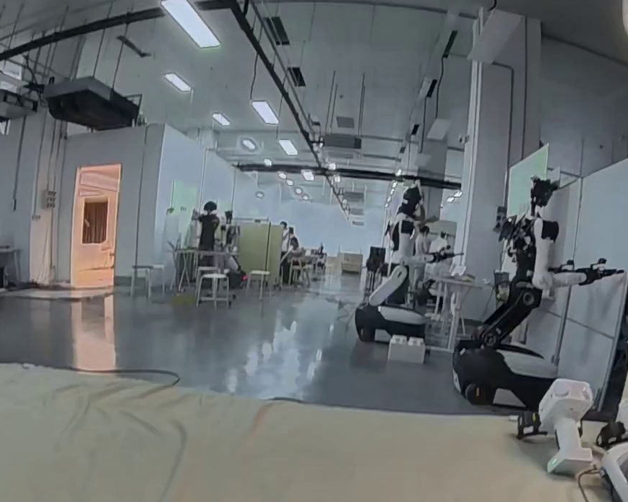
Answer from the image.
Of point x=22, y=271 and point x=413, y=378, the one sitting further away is point x=22, y=271.
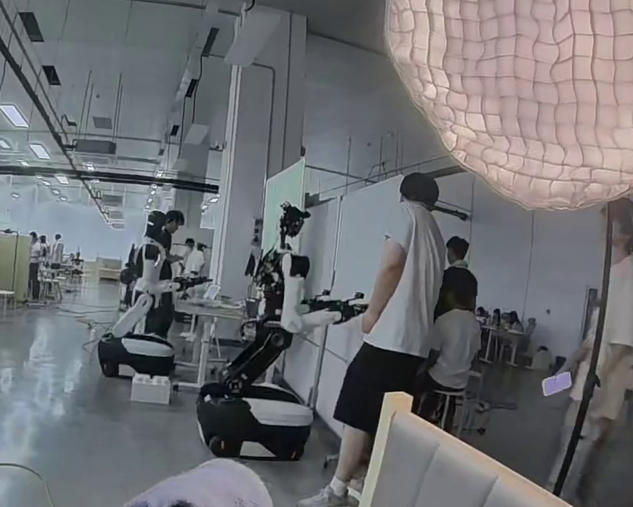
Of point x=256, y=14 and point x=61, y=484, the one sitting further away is point x=256, y=14.
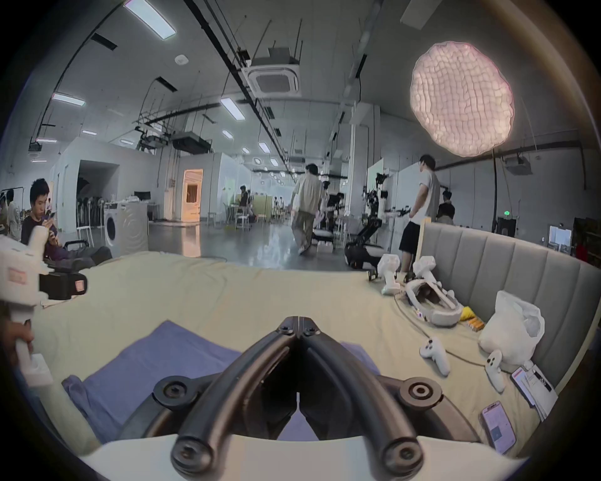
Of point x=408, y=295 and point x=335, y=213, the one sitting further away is point x=335, y=213.
